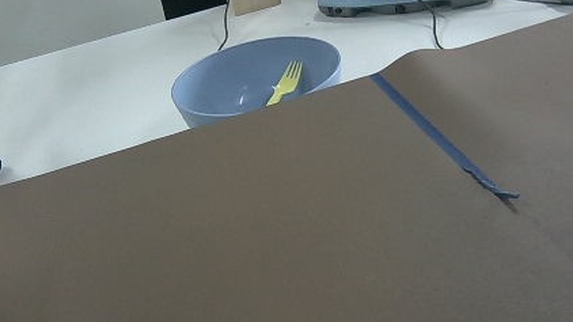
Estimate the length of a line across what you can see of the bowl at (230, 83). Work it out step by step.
Real size ~ 19.6 cm
Edge pixels: (173, 100), (336, 49)
Size in the image = sqrt((336 - 173)**2 + (100 - 49)**2) = 171 px
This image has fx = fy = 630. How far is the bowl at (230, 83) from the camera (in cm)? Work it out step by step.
Distance = focal length * real size / size in the image = 630 * 19.6 / 171 = 72.2 cm
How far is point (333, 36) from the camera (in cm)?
100.7
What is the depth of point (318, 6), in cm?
108.8
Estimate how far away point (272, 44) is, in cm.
79.4
